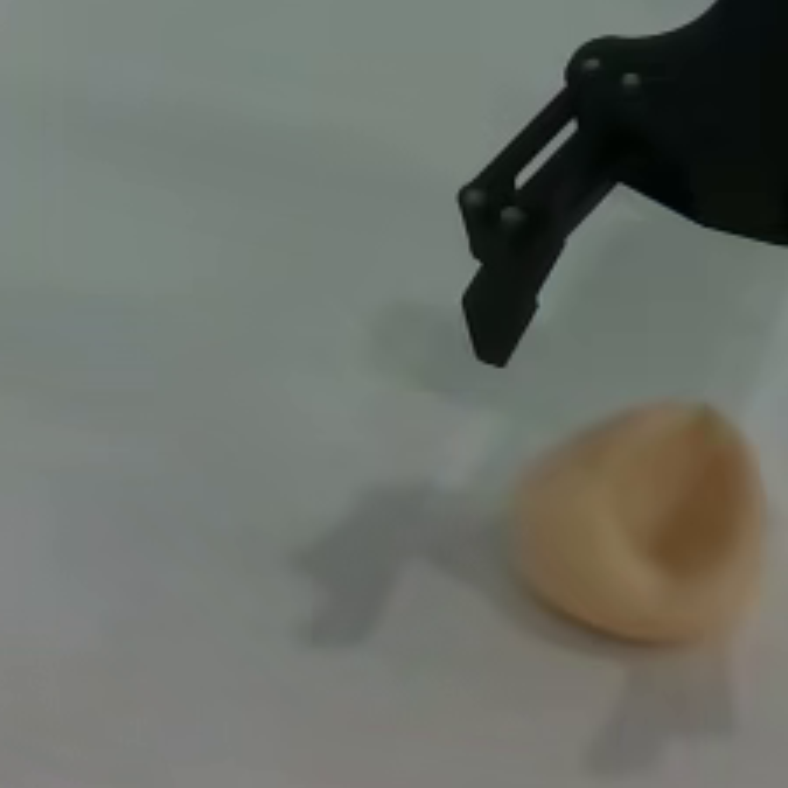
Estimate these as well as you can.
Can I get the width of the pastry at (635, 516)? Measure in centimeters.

5.7 cm or so.

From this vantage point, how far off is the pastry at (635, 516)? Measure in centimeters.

It's about 48.2 cm away.

